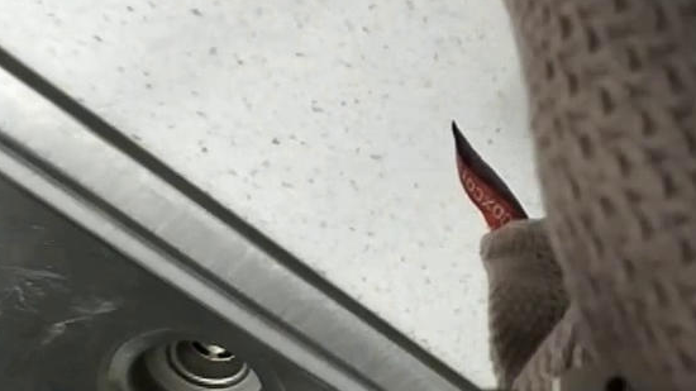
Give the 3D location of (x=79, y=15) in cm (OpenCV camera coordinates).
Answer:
(-8.9, -6.1, 34.3)

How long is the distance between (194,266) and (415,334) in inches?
3.83

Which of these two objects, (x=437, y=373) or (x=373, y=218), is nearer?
(x=373, y=218)

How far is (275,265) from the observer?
39.3 centimetres

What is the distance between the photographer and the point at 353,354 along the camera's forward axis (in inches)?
16.41

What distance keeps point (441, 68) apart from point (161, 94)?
0.102 metres

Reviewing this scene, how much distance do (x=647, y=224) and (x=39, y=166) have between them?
1.018ft

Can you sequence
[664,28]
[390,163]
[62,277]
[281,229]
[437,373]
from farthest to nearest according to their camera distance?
1. [62,277]
2. [437,373]
3. [281,229]
4. [390,163]
5. [664,28]

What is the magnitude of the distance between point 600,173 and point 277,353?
1.065 ft

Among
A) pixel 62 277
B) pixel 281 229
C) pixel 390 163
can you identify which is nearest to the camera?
pixel 390 163

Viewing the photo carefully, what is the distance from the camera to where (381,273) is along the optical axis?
0.390 m

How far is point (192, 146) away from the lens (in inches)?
14.42

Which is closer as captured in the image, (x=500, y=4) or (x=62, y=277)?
(x=500, y=4)

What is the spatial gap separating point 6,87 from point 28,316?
0.279 meters

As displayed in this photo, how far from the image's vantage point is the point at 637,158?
11.2cm

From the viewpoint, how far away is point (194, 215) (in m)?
0.384

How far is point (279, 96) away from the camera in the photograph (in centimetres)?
35.0

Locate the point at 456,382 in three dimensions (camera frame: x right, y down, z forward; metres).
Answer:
(0.050, 0.086, 0.421)

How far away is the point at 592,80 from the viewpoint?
0.389ft

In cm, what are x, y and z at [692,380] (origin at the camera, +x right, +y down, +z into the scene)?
(4.2, 2.2, 10.6)

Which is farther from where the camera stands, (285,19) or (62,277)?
(62,277)

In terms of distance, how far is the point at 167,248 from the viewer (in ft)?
1.296

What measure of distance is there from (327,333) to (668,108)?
0.311 meters
